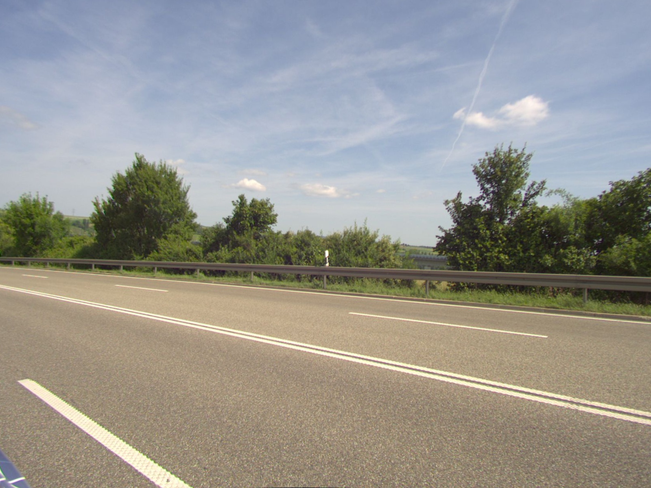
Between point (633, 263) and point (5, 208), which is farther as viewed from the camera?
point (5, 208)

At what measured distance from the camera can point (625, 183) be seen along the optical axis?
12.1 metres

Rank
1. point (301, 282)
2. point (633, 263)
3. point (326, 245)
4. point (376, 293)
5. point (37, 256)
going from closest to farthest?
point (633, 263) → point (376, 293) → point (301, 282) → point (326, 245) → point (37, 256)

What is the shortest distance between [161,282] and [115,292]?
4778 mm

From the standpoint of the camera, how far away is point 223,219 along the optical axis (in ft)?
77.1

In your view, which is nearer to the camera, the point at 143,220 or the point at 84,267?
the point at 143,220

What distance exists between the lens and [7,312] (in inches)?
379

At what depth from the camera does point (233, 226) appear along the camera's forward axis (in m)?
23.7

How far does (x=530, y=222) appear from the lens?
523 inches

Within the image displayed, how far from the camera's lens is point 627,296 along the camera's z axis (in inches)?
446

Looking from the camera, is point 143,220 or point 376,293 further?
point 143,220

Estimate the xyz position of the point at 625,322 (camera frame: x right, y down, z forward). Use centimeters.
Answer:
(601, 154, 847)

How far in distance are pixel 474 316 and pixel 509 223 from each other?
6887mm

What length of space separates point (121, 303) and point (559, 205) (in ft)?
43.2

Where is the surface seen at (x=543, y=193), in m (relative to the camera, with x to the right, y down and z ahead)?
(7.28, -1.65, 13.95)

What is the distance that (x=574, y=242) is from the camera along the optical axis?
1241cm

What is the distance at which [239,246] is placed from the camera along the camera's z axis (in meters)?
22.5

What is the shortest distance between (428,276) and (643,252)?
5433 mm

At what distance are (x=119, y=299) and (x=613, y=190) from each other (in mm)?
15909

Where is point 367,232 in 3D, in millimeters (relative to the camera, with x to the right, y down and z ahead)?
(1848, -509, 18058)

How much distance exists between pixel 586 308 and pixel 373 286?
7368 millimetres

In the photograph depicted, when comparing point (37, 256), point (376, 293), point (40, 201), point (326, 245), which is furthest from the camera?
point (40, 201)

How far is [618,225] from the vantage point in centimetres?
1219
